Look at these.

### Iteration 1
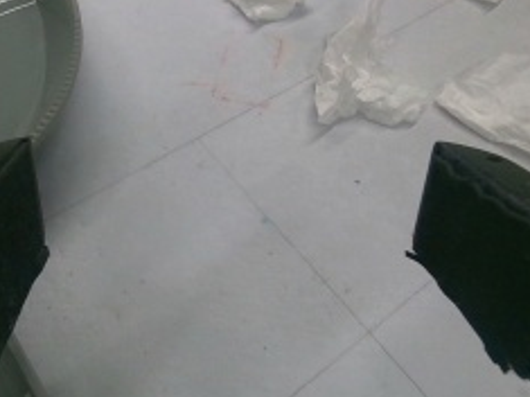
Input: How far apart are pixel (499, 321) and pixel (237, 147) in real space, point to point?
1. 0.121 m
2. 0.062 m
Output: 1
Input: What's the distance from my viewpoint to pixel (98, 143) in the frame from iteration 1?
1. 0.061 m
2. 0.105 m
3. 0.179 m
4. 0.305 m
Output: 3

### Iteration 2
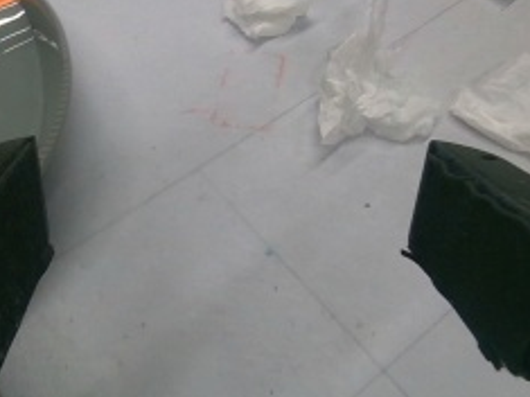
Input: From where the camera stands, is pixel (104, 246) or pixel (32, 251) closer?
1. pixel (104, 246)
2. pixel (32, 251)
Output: 2
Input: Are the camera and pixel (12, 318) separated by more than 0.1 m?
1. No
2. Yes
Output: 1

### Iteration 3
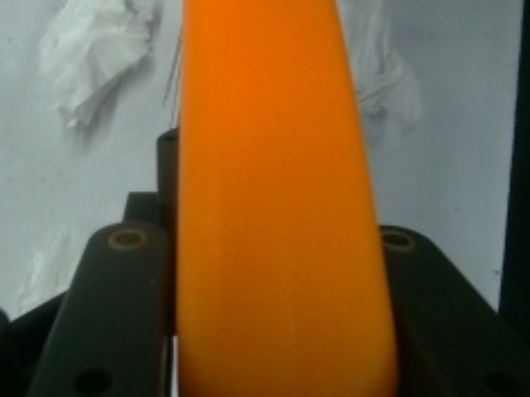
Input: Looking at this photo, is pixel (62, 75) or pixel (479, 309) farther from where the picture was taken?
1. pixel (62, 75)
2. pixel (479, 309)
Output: 1
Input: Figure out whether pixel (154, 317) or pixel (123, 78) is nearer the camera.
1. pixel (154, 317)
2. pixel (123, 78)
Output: 1
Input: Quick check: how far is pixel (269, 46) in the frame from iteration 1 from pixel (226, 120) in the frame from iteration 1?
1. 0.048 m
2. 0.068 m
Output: 1

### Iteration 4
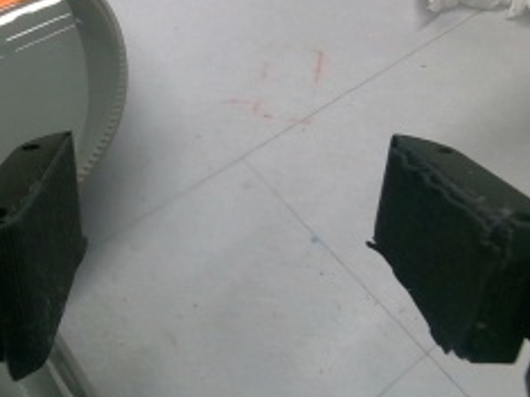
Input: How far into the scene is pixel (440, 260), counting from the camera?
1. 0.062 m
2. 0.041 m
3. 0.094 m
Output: 3
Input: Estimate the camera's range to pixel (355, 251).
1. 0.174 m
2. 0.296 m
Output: 1
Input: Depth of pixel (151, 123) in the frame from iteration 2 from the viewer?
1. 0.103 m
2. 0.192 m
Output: 2
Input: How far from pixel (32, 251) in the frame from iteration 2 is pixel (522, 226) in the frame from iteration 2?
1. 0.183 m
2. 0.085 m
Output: 2
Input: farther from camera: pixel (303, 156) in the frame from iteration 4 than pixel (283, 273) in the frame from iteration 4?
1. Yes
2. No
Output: 1
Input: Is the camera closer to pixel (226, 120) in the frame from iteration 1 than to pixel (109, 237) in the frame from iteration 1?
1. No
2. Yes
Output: 1
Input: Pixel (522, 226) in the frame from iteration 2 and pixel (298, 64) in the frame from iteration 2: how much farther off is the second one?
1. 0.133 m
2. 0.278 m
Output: 1
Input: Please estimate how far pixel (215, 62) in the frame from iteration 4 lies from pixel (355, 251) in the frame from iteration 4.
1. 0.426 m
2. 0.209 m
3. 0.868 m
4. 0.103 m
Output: 4
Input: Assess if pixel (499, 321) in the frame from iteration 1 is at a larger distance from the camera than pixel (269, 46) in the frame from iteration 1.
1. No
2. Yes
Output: 1
